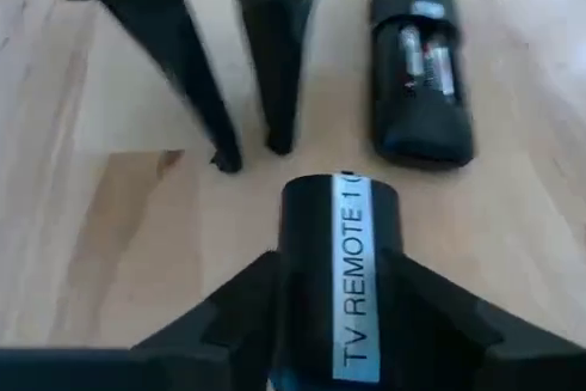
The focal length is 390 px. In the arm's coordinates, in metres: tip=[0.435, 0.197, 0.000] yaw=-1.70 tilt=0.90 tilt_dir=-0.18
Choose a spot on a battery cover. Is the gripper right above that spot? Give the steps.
Battery cover: pixel (344, 279)
Spot straight below the gripper: (333, 267)
Offset right in the picture ≈ 0.001 m
Offset up in the picture ≈ -0.008 m
Picture right, in the arm's axes = (cos(yaw), sin(yaw)) = (cos(-1.70), sin(-1.70)) = (-0.129, -0.992)
Picture up, in the arm's axes = (-sin(yaw), cos(yaw)) = (0.992, -0.129)
Move = offset right * picture right + offset up * picture up = 0.001 * (-0.129, -0.992) + (-0.008) * (0.992, -0.129) = (-0.008, 0.000) m
Goal = tip + move = (0.435, 0.197) + (-0.008, 0.000) = (0.427, 0.197) m
Distance to move = sqrt((-0.008)^2 + 0.000^2) = 0.008 m
Lined up (within 0.02 m)? 0.008 < 0.02, so yes
